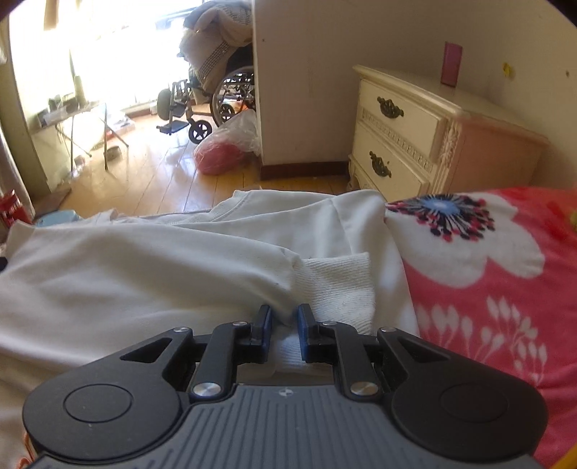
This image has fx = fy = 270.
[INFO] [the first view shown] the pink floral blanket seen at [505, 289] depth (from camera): 17.9 centimeters.
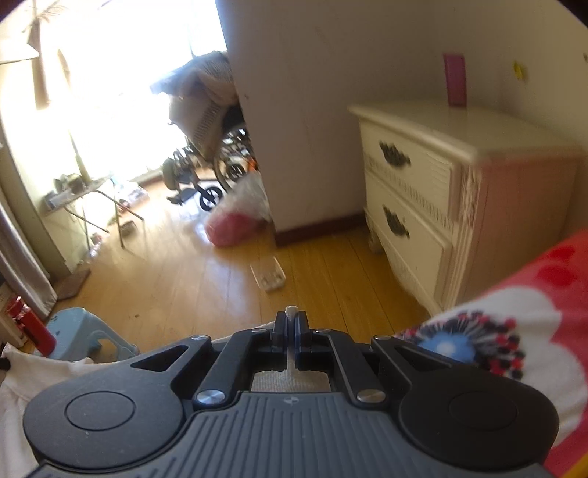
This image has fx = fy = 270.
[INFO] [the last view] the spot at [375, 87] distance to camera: 85.6 centimeters.
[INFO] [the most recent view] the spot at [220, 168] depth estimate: 151.1 centimeters.
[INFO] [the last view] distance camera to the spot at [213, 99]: 111.0 centimeters.
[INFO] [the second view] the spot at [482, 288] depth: 46.6 centimeters.
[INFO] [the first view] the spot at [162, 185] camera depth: 128.3 centimeters.
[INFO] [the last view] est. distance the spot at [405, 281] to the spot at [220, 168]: 121.0 centimeters.
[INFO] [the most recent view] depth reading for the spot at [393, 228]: 72.5 centimeters.
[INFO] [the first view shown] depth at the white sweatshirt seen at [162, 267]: 19.0 centimeters.
